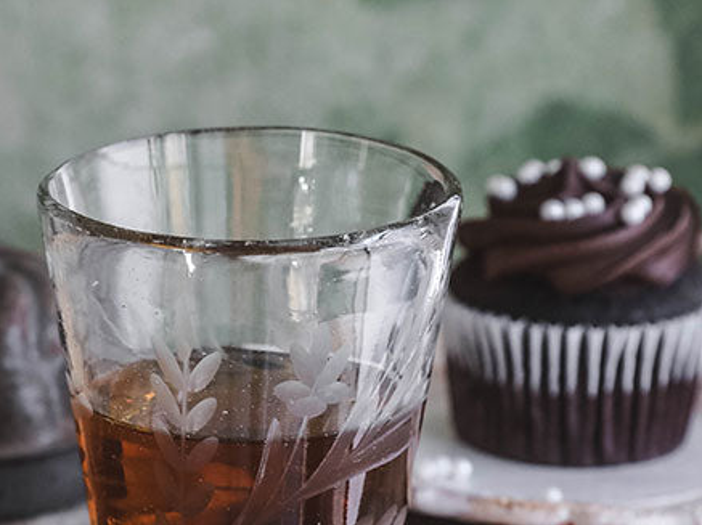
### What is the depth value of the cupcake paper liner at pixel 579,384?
~76.8 cm

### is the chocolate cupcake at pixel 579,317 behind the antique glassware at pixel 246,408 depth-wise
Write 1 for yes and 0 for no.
1

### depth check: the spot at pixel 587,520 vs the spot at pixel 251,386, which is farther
The spot at pixel 587,520

